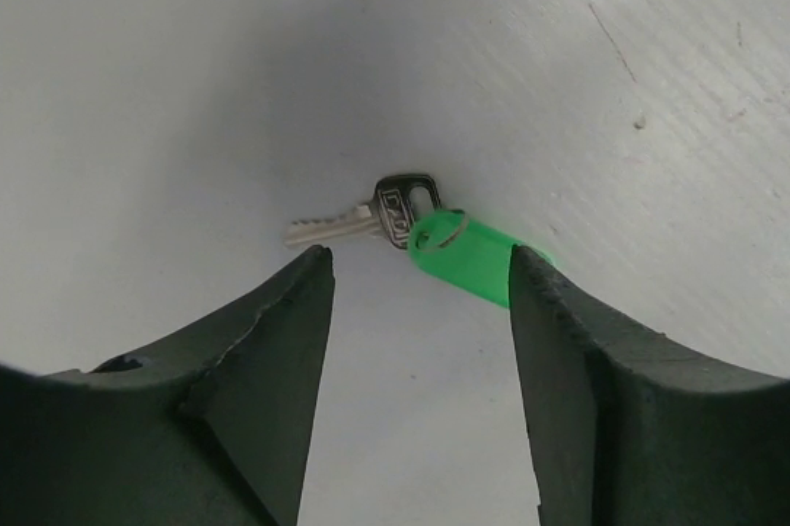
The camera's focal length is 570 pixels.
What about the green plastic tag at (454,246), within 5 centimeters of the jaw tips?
Yes.
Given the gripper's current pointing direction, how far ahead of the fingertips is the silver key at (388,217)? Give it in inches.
About 0.8 inches.
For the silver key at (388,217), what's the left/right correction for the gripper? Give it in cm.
Left: 1.1 centimeters.
